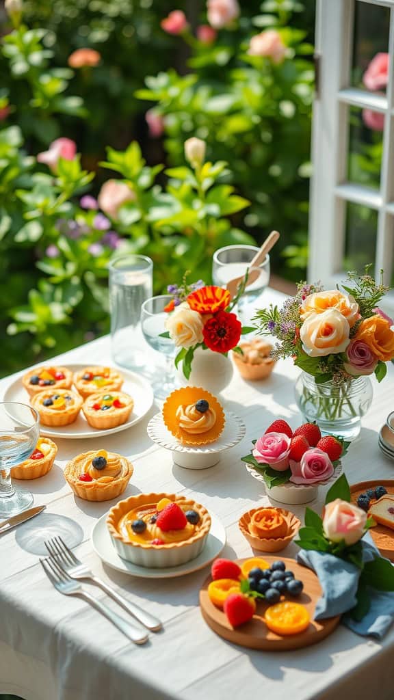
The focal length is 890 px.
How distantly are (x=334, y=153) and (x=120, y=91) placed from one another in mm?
1508

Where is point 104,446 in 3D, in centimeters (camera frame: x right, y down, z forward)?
(-19, 19, 179)

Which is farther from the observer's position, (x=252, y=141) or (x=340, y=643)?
(x=252, y=141)

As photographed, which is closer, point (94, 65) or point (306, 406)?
point (306, 406)

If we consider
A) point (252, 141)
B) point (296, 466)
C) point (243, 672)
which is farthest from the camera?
point (252, 141)

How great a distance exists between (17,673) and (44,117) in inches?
97.2

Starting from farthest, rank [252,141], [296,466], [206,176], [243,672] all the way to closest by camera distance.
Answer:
1. [252,141]
2. [206,176]
3. [296,466]
4. [243,672]

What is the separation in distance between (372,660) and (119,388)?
0.85 m

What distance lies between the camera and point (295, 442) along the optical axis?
5.08ft

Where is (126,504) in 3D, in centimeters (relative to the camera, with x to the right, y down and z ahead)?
(-12, 26, 152)

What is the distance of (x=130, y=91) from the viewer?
4031mm

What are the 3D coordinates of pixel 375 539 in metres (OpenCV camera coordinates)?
(0.30, 0.32, 1.50)

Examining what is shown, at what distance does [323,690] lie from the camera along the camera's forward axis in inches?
48.1

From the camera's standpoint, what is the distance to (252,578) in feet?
4.46

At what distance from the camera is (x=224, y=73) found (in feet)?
12.7

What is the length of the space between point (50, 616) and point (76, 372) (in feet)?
2.44

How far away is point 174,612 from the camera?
136cm

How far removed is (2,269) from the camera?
323cm

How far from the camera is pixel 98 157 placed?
4223 mm

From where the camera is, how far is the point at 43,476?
1698 mm

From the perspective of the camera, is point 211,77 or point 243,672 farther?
point 211,77

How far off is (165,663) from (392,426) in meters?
0.74

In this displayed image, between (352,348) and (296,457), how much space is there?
0.22m
